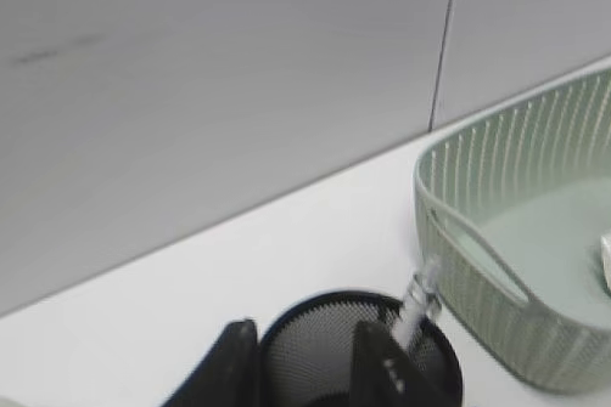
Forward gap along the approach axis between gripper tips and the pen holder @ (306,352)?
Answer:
12.5 cm
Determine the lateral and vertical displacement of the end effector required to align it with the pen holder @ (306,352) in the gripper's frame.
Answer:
right by 0.3 cm, down by 8.2 cm
